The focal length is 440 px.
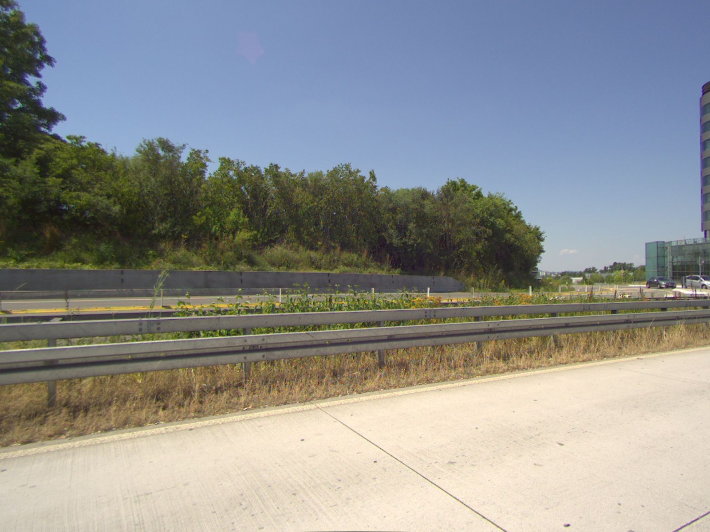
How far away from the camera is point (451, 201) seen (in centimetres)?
3337

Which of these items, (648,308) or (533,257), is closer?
(648,308)

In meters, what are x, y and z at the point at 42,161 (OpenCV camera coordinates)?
(-14.29, -4.61, 20.16)

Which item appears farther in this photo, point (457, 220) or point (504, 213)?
point (504, 213)

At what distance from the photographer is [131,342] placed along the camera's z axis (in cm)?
612

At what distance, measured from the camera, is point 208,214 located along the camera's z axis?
75.0ft

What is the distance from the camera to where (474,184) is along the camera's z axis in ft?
140

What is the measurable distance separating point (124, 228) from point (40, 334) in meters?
18.1

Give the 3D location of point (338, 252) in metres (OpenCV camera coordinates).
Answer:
(-0.94, -0.80, 26.06)

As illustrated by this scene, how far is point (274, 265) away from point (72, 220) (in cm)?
917

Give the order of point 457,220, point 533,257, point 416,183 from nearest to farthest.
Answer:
1. point 457,220
2. point 416,183
3. point 533,257

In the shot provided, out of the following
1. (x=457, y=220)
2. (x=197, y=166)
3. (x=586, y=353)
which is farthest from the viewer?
(x=457, y=220)

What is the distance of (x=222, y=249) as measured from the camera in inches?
853

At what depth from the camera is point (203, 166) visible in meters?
24.2

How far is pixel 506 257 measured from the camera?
1895 inches

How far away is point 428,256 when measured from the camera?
113ft

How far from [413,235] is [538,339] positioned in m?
21.0

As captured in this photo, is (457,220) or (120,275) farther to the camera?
(457,220)

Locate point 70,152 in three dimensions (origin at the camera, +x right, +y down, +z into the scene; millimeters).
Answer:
(-12543, -4801, 19435)

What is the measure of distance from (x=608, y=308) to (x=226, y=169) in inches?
858

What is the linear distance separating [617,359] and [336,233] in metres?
21.7

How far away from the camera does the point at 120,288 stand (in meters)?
18.1

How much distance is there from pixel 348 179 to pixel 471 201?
13.8m
